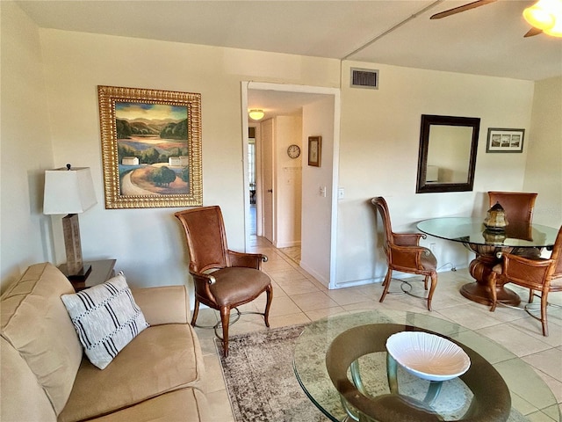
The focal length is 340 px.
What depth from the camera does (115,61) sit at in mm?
2736

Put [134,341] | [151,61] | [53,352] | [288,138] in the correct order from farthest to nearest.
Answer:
1. [288,138]
2. [151,61]
3. [134,341]
4. [53,352]

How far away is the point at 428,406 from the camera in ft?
4.87

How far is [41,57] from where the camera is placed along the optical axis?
255 centimetres

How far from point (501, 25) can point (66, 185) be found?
10.7 feet

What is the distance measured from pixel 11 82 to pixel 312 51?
2.34 meters

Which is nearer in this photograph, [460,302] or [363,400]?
[363,400]

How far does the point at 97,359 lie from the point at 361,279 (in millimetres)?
2970

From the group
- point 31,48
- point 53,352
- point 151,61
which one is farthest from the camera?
point 151,61

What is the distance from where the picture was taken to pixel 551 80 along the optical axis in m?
4.20

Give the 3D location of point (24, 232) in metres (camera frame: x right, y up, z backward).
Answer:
(-1.60, -0.13, -2.09)

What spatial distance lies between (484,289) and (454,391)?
245 cm

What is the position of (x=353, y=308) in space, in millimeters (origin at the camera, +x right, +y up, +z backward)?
(719, -963, -3328)

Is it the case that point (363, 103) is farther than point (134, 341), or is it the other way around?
point (363, 103)

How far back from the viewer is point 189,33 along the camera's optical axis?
8.79ft

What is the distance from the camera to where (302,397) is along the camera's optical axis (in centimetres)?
204

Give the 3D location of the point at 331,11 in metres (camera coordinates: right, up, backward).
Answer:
(0.34, 1.35, -2.27)

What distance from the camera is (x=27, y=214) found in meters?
2.15

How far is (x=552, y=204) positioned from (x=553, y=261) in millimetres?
1933

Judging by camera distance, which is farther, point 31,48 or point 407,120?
point 407,120

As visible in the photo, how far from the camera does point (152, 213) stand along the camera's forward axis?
2994mm

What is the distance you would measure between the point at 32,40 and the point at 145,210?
57.4 inches

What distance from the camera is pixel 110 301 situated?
5.86 feet
